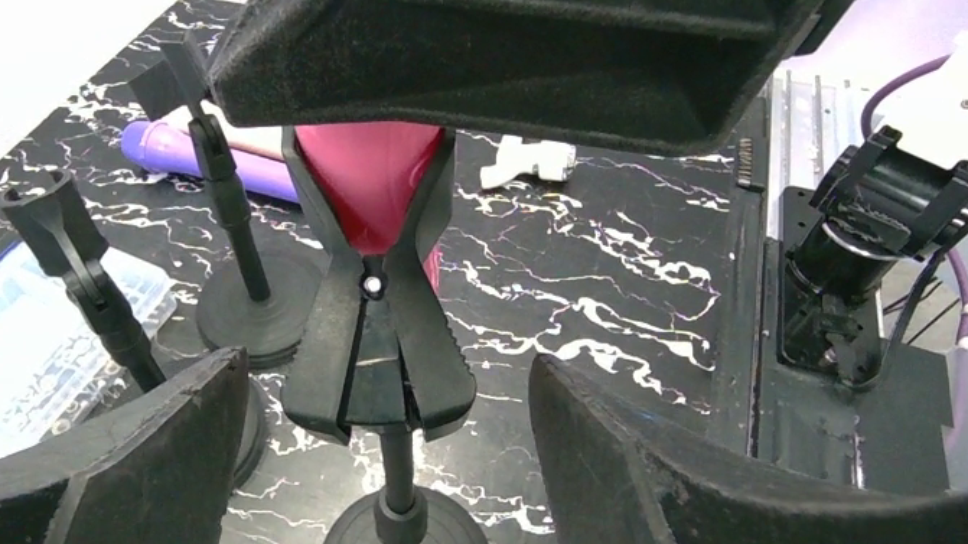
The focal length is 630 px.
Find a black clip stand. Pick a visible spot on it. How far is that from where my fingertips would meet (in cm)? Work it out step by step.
Where the fingertips would meet: at (385, 363), depth ~ 14.9 cm
Black clip stand: at (383, 380), depth ~ 12.5 cm
Forward = object depth - fingertip depth = 12.5 - 14.9 = -2.4 cm
Right of the fingertips ~ 0.0 cm
Down from the fingertips ~ 0.1 cm
Straight-line distance = sqrt(forward**2 + right**2 + down**2) = sqrt((-2.4)**2 + 0.0**2 + 0.1**2) = 2.4 cm
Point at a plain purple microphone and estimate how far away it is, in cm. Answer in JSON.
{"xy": [157, 146], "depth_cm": 58.7}
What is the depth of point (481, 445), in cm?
43.9
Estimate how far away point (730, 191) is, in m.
0.585
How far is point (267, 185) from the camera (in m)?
0.573
